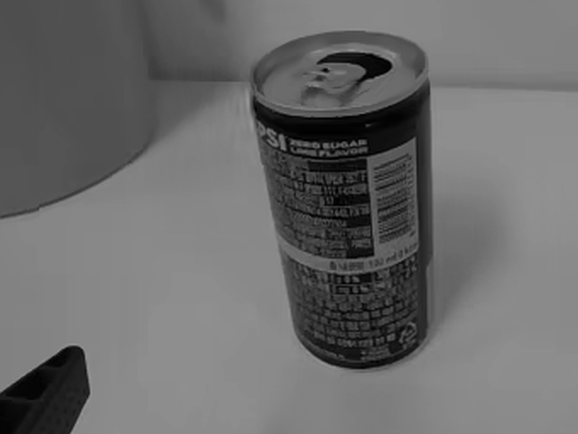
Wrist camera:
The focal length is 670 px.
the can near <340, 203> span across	2.0 inches
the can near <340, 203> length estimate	4.4 inches
